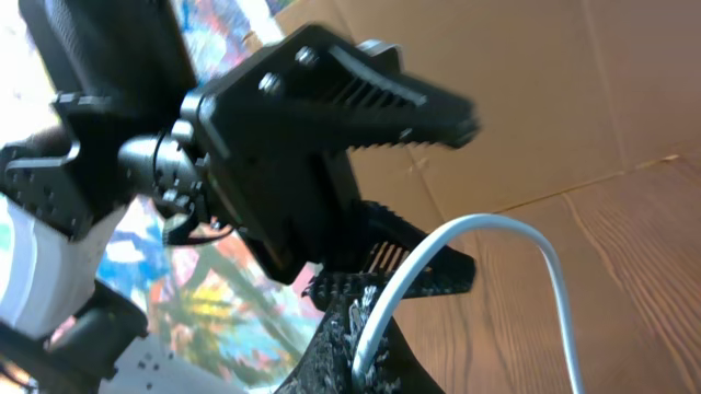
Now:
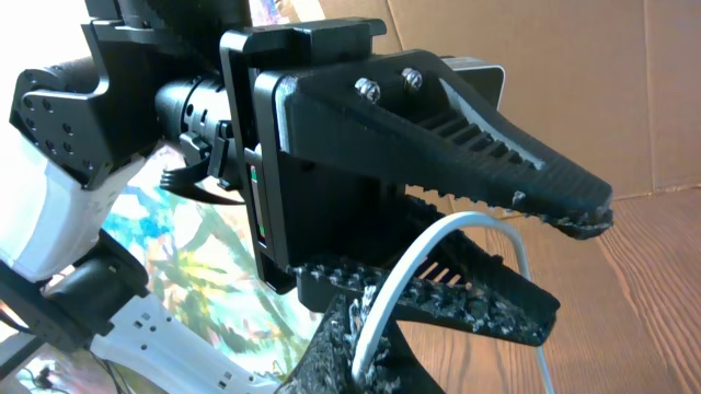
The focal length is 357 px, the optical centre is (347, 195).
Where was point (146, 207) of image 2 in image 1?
[142, 251]
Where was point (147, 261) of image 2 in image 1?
[149, 304]
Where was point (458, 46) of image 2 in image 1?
[420, 59]
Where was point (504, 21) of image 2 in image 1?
[458, 30]
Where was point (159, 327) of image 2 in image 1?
[162, 365]
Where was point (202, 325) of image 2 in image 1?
[212, 362]
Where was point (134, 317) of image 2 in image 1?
[136, 359]
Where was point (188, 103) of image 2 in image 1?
[157, 155]
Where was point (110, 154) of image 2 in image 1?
[89, 207]
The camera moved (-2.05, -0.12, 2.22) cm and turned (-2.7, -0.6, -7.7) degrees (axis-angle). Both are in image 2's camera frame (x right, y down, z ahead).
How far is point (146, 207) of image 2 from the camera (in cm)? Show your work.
Match in image 1: (142, 251)
Lens distortion: small
Without the rotation = (142, 251) rotated by (2.7, 0.6, 7.7) degrees = (143, 206)
Disparity in x = 143 - 146 = -3 px, too small to triangulate
Depth ≈ 111.0 cm
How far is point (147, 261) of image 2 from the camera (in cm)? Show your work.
Match in image 1: (149, 304)
Lens distortion: small
Without the rotation = (149, 304) rotated by (2.7, 0.6, 7.7) degrees = (145, 259)
Disparity in x = 145 - 147 = -2 px, too small to triangulate
Depth ≈ 124.5 cm
